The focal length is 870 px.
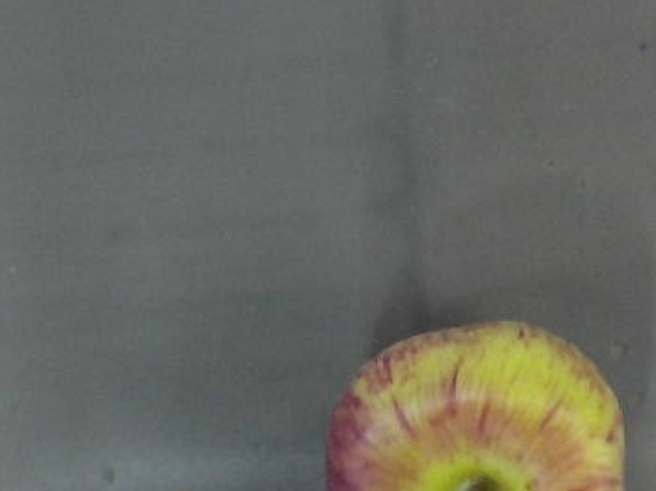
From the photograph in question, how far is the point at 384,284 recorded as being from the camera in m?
0.22

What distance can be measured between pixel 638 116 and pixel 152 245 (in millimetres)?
129

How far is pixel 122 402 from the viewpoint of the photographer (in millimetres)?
230

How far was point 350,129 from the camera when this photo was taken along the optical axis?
8.80 inches

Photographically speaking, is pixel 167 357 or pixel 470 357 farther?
pixel 167 357

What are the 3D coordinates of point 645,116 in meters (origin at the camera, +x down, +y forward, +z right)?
(-0.033, 0.218, 0.081)

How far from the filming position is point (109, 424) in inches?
9.09

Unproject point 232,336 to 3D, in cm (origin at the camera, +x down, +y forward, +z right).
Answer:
(2.4, 22.8, -2.5)

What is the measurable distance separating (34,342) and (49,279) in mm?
17

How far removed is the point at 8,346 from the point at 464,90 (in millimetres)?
136

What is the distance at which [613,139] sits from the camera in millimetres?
219

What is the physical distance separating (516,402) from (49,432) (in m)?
0.13

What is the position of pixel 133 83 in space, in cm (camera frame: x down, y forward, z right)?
(-4.1, 22.7, -4.9)

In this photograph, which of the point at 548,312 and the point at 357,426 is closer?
the point at 357,426

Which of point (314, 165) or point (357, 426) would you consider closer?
point (357, 426)

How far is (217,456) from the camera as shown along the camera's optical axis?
9.02 inches

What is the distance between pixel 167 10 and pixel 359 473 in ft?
0.42

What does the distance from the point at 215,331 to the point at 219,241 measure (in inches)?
0.92

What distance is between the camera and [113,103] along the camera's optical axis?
22.7 centimetres

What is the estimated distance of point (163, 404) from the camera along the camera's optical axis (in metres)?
0.23

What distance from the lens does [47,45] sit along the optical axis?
228 millimetres
